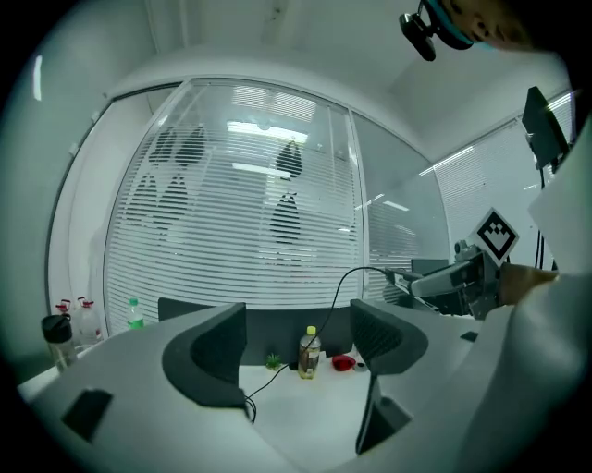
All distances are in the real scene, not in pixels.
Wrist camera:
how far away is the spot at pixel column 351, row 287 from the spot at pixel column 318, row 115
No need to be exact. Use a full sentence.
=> A string stretched from the spot at pixel column 318, row 115 to the spot at pixel column 351, row 287 would measure 107 cm.
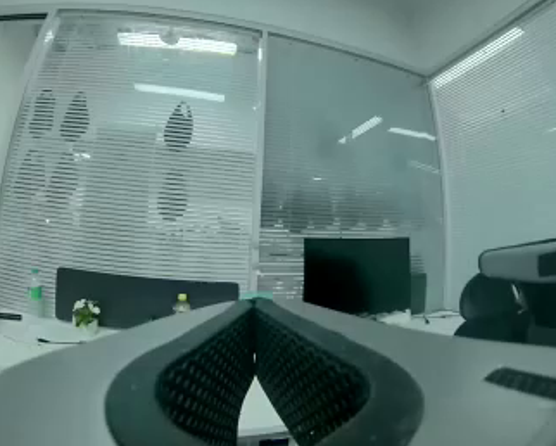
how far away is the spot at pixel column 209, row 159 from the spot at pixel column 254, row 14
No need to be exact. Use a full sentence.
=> A string stretched from the spot at pixel column 254, row 14 to the spot at pixel column 209, row 159 would measure 93 cm.
